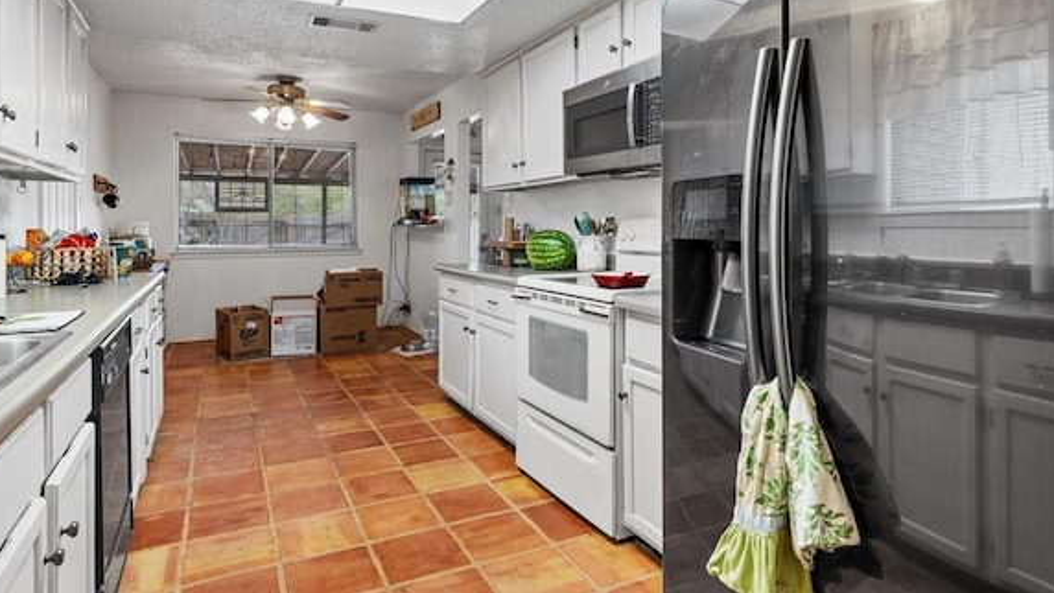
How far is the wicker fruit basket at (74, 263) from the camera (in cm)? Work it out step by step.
Edge pixels: (26, 269), (112, 267)
True size ≈ 37.9 cm
Size in pixels = √((112 − 26)² + (269 − 267)²) = 86 px
Focal length ≈ 590 px
Distance from the camera = focal length × true size ÷ size in pixels = 590 × 37.9 ÷ 86 = 260.0 cm
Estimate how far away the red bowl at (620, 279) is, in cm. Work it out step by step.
Edge pixels: (593, 279), (649, 278)
True size ≈ 22.2 cm
Size in pixels = √((649 − 593)² + (279 − 278)²) = 56 px
Distance from the camera = focal length × true size ÷ size in pixels = 590 × 22.2 ÷ 56 = 233.9 cm
